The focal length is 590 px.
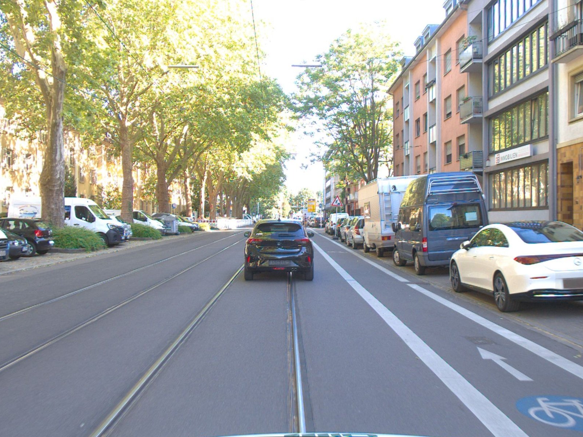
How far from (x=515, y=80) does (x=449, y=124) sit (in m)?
10.7

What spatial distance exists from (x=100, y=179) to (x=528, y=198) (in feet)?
182

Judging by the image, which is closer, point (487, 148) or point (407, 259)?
point (407, 259)

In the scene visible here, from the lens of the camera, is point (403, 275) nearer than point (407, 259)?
Yes

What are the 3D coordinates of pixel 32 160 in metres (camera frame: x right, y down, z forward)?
(-23.02, -4.96, 52.61)

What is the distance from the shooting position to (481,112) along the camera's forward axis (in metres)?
34.0

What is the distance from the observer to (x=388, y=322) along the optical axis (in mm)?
8602

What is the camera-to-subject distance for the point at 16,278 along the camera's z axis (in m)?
16.3

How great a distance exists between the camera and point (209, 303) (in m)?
10.5

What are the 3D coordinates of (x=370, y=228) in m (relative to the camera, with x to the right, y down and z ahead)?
(3.33, 0.38, 24.73)

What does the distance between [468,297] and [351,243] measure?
20304mm

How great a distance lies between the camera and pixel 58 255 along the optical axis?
958 inches

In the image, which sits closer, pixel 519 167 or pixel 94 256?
pixel 94 256

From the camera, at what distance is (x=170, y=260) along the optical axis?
69.1 ft

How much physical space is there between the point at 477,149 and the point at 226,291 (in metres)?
25.2

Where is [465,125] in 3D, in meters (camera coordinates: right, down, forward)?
(10.45, -5.33, 35.17)

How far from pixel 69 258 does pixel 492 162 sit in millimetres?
21349

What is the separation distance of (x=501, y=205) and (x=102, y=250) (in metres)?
19.9

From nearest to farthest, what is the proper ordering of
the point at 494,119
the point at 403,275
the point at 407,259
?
1. the point at 403,275
2. the point at 407,259
3. the point at 494,119

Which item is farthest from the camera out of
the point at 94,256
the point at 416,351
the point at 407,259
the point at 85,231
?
the point at 85,231

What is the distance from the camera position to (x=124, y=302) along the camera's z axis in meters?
10.9

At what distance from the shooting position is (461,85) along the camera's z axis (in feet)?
118

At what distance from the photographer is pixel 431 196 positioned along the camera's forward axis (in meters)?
16.0
